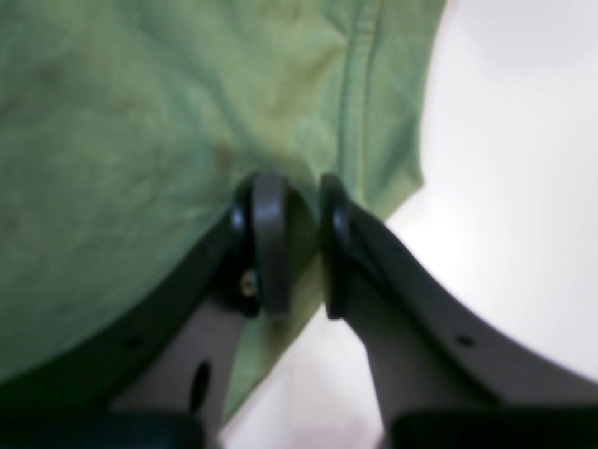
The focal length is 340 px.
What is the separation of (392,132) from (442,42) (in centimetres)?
3.7

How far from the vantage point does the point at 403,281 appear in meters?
0.071

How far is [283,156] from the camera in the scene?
10.6 cm

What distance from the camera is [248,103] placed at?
0.338ft

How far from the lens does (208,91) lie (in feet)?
0.332

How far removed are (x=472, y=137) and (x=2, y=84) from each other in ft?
0.478

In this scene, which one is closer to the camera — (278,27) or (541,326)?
(278,27)

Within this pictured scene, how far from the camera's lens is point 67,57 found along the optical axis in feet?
0.308

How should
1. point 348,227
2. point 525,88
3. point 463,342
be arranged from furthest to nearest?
point 525,88, point 348,227, point 463,342

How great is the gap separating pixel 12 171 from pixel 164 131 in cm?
4.3

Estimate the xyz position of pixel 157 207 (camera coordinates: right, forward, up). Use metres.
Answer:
(-0.044, 0.105, 0.005)

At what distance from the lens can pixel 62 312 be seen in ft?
0.347

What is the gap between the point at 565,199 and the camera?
0.433 feet

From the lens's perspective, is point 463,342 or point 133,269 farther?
point 133,269

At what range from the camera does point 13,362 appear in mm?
106

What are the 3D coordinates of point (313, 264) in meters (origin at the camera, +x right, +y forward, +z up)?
(0.005, 0.110, -0.013)

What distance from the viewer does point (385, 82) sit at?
0.349ft

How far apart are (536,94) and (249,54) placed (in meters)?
0.103

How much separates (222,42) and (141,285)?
0.078 meters

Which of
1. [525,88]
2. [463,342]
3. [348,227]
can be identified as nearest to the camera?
[463,342]

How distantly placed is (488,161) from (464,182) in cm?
1.2

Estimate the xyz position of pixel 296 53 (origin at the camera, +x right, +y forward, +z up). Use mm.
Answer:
(-1, 103, 52)
